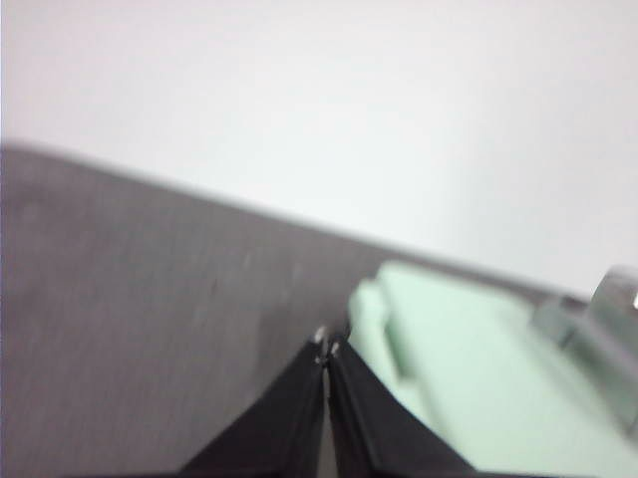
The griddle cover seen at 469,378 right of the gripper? yes
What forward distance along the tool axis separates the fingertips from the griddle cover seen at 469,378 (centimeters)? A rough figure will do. approx. 13cm
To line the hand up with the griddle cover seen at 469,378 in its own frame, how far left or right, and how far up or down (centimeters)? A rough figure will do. 9cm to the right, 12cm down
